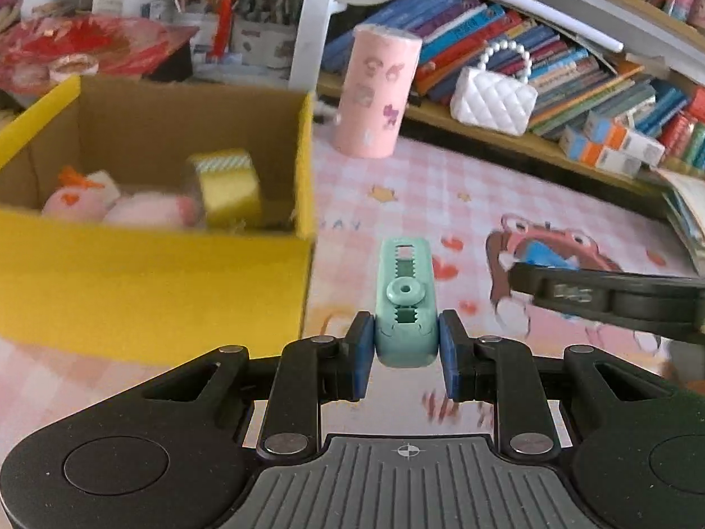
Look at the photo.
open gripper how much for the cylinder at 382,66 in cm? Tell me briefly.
My estimate is 8.0 cm.
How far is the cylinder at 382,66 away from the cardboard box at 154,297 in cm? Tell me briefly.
Best guess: 37.3 cm.
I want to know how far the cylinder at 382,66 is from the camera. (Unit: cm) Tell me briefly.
The depth is 47.2 cm.
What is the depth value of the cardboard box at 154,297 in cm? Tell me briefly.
Roughly 19.0 cm from the viewpoint.
